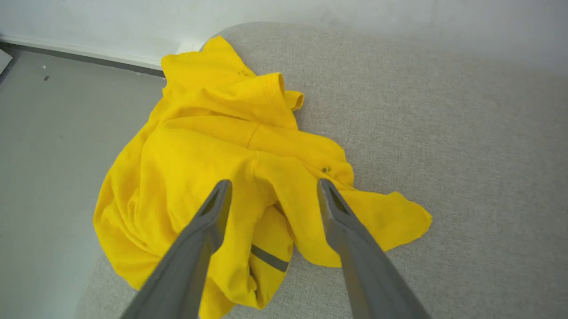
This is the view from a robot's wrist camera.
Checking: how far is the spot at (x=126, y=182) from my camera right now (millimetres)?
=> about 185 mm
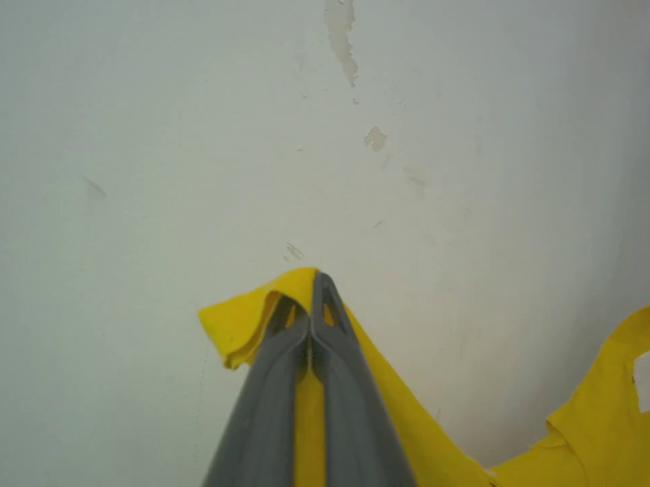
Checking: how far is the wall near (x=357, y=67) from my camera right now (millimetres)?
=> about 277 mm
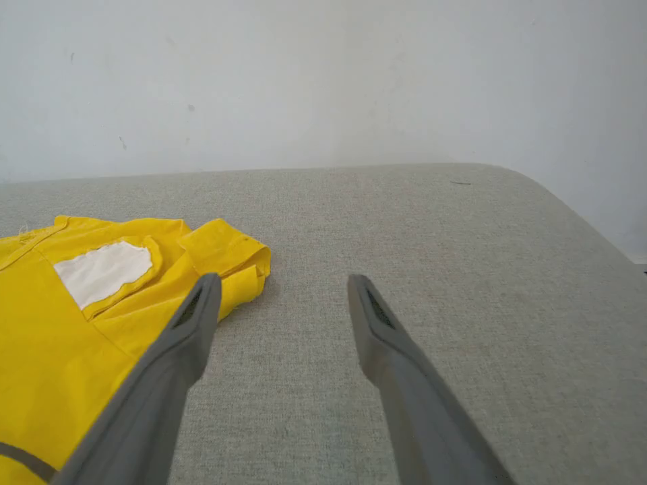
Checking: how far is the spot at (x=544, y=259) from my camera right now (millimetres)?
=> about 281 mm
